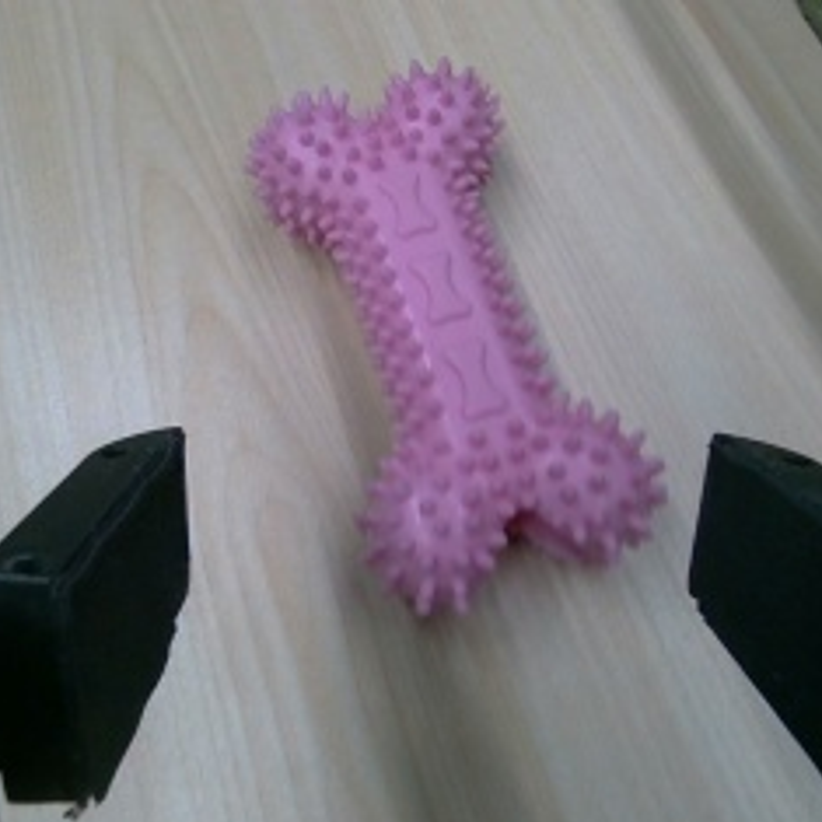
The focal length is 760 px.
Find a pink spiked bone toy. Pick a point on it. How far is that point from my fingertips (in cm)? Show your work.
Where the fingertips would meet: pixel (426, 463), depth ≈ 11.2 cm
Pink spiked bone toy: pixel (508, 463), depth ≈ 14.0 cm
Ahead = object depth - fingertip depth = 14.0 - 11.2 = 2.8 cm
Right of the fingertips ≈ 1.7 cm
Down from the fingertips ≈ 0.2 cm
Total distance = √(ahead² + right² + down²) = √(2.8² + 1.7² + 0.2²) = 3.3 cm
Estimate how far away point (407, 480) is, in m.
0.14
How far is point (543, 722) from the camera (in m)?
0.15
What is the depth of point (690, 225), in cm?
18.3
